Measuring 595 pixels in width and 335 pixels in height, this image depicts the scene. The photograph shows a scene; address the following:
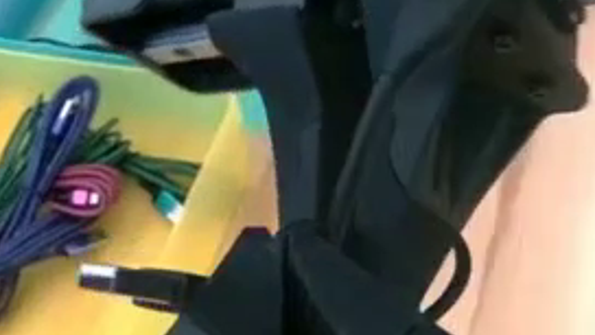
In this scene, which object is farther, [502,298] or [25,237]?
[25,237]

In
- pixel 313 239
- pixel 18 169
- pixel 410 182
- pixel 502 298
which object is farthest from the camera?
pixel 18 169

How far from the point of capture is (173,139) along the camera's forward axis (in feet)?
1.459

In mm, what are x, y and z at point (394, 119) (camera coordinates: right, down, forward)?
(19, -10, 145)

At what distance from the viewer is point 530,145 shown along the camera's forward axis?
0.413 meters

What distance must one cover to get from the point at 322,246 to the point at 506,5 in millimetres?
67

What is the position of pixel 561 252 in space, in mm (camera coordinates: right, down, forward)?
(132, 43, 377)

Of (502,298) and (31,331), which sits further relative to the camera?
(31,331)

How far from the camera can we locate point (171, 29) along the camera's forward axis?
0.199 metres

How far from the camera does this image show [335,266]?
93 millimetres

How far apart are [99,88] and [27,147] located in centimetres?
5.9

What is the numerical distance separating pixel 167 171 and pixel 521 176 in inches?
8.14

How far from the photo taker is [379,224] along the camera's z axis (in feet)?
0.471

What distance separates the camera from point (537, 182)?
0.401 m

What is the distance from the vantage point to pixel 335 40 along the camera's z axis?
0.163 metres

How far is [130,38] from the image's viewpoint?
20.3cm

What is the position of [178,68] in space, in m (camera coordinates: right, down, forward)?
(-0.039, -0.032, 0.225)

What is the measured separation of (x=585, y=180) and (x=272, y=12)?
287 mm

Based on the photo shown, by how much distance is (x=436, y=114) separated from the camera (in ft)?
0.468

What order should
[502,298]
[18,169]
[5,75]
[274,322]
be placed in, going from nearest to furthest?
[274,322] < [502,298] < [18,169] < [5,75]

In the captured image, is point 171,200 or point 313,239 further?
point 171,200

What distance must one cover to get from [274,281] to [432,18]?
7.1 centimetres
